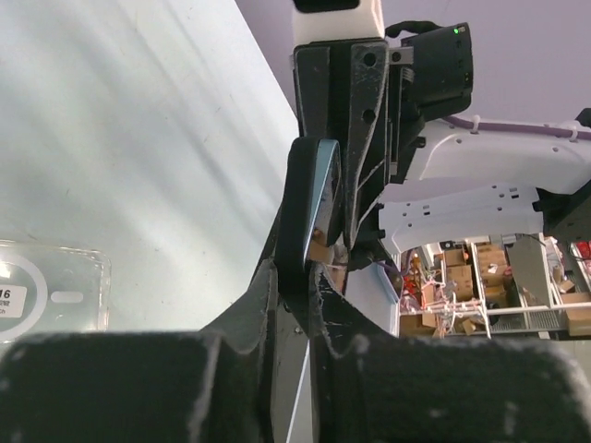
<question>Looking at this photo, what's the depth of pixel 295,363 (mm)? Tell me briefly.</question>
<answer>Maybe 511 millimetres.</answer>
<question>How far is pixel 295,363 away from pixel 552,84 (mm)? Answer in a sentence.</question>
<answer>I'd say 623 millimetres.</answer>
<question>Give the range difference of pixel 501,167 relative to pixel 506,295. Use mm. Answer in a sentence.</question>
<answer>That's about -2625 millimetres.</answer>
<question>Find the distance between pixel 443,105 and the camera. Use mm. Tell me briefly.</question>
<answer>About 305 millimetres.</answer>
